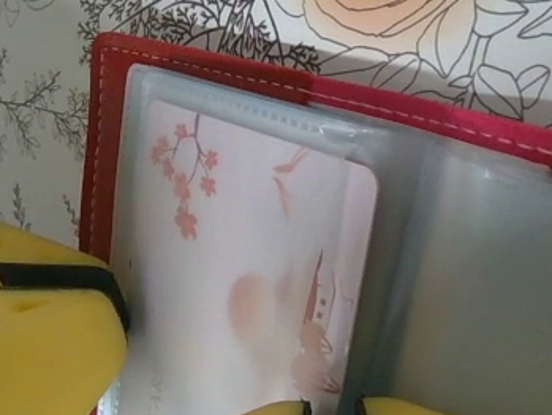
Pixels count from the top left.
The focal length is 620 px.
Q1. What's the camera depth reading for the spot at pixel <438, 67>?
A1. 8.9 centimetres

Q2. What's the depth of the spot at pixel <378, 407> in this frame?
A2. 8.5 centimetres

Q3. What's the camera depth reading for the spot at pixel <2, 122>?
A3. 19.3 centimetres

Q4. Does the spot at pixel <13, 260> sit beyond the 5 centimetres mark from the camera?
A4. Yep

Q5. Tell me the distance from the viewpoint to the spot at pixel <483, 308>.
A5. 8.0 centimetres

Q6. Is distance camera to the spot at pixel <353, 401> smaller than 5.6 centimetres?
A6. Nope

